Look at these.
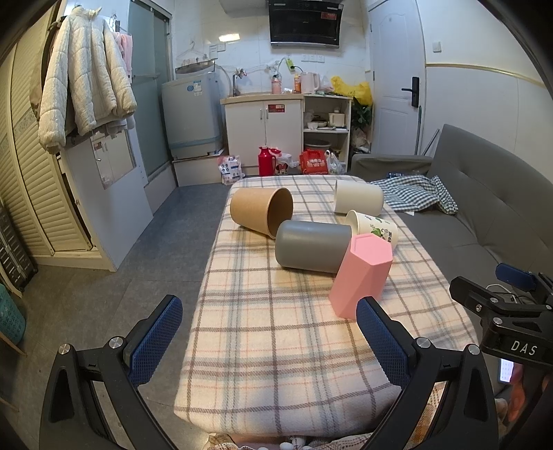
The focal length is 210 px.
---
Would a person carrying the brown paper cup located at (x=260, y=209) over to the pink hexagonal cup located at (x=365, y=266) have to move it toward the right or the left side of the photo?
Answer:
Right
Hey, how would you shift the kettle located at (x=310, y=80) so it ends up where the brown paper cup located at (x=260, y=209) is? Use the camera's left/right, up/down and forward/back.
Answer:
408 mm left; 1453 mm down; 1262 mm back
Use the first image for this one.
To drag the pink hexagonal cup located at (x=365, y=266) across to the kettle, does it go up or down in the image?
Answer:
Up
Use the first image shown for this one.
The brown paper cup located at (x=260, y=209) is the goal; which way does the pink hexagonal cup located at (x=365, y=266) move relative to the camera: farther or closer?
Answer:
Farther
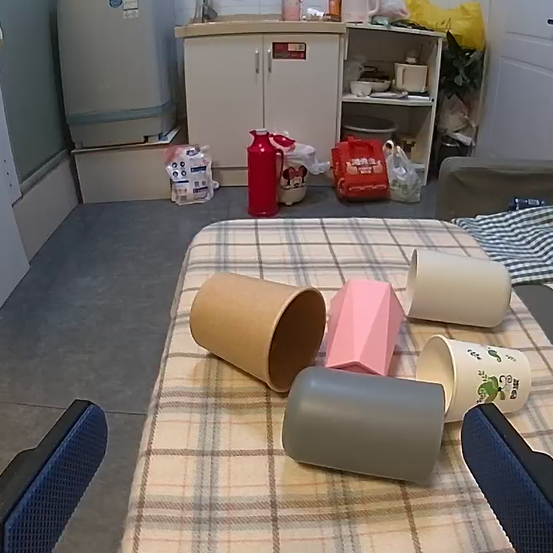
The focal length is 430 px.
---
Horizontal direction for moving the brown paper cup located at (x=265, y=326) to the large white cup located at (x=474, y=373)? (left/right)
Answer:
Right
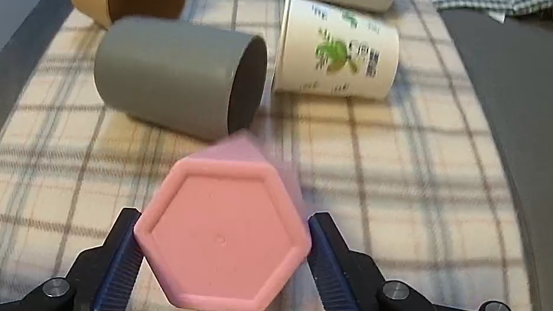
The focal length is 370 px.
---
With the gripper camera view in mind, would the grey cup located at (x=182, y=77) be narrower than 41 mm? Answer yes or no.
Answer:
No
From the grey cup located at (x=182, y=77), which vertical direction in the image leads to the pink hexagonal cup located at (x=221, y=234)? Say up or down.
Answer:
Down
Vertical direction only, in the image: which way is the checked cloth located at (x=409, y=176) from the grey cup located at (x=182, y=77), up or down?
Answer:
Down
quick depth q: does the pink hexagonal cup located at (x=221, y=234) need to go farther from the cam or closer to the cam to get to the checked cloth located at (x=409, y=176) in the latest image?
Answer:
Farther
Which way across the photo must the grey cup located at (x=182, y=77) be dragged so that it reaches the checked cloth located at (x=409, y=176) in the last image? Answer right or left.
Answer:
Right
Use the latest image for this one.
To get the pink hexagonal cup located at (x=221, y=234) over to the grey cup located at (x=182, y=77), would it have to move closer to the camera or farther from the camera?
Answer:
Farther
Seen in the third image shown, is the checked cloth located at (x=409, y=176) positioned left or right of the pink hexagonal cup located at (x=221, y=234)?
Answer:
Right
